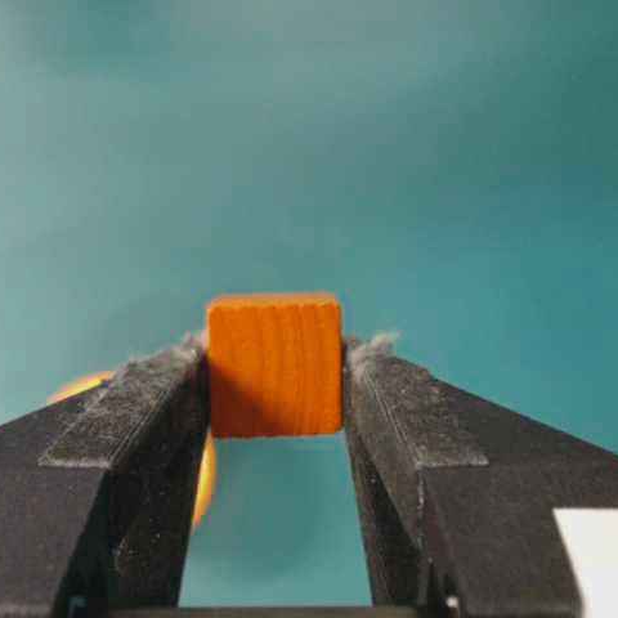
Question: Any block in view?
Answer: Yes

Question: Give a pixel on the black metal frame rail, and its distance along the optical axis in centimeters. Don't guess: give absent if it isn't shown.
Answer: absent

